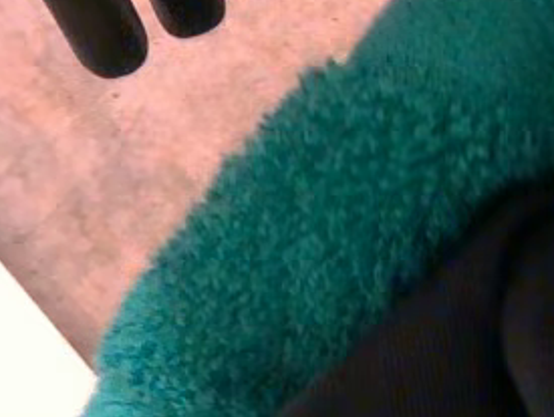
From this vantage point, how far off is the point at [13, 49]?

50.2 centimetres

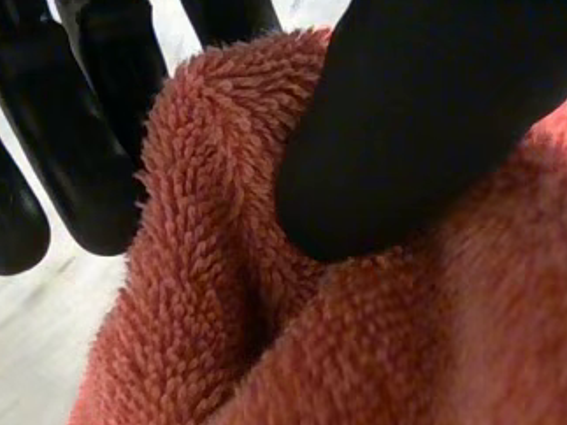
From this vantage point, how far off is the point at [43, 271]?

61.8 centimetres

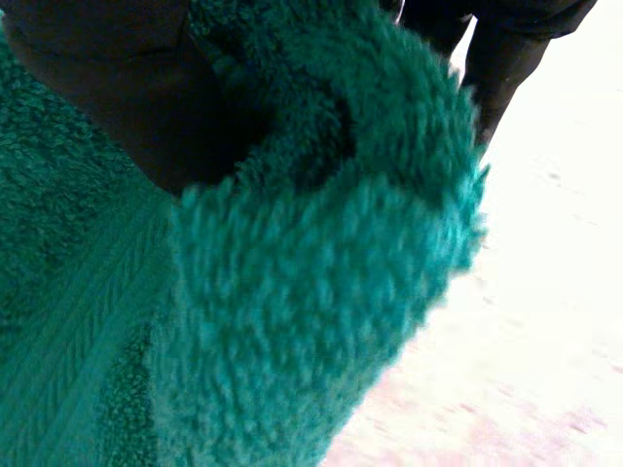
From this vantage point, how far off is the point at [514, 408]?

48.2 centimetres

